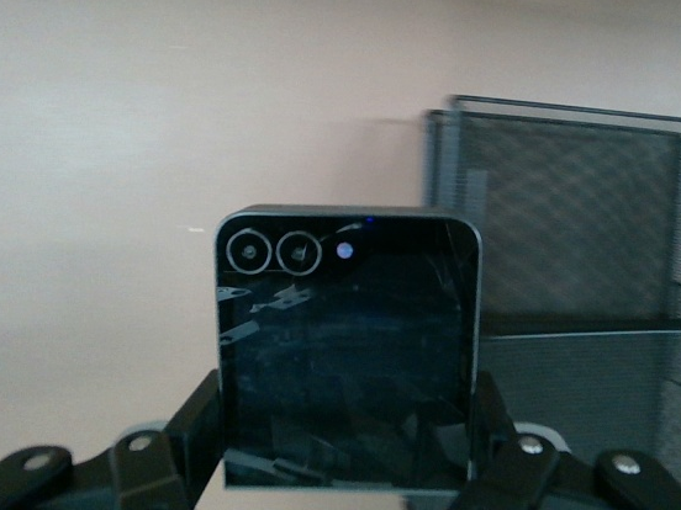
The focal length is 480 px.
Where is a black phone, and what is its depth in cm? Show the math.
Location: (348, 306)
Edge pixels: (219, 346), (477, 351)
Size in pixels = sqrt((477 - 219)^2 + (351 - 346)^2) = 258 px
Actual size ≈ 7.2 cm
Distance = focal length * actual size / size in pixels = 480 * 7.2 / 258 = 13.4 cm
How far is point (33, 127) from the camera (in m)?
0.331
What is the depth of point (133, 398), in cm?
35.2
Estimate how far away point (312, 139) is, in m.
0.366
